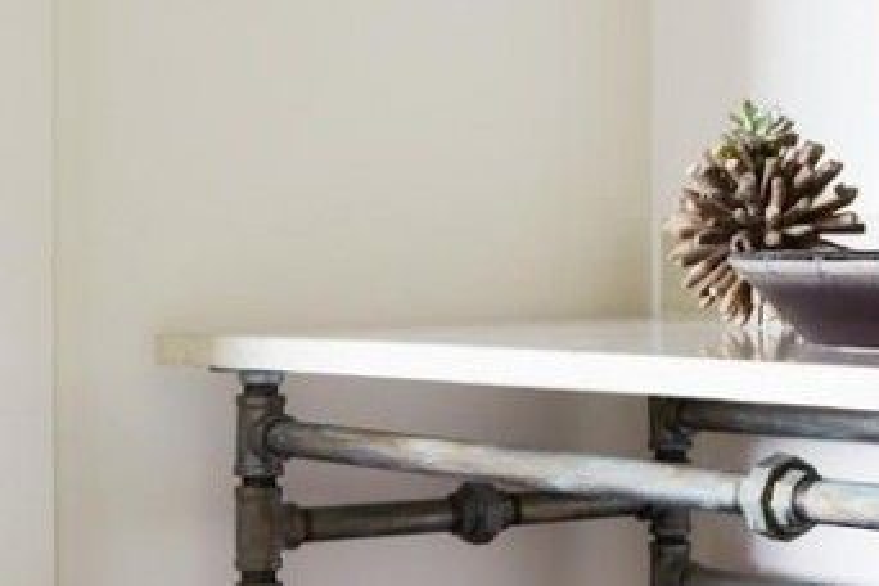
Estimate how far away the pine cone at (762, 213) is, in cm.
226.6
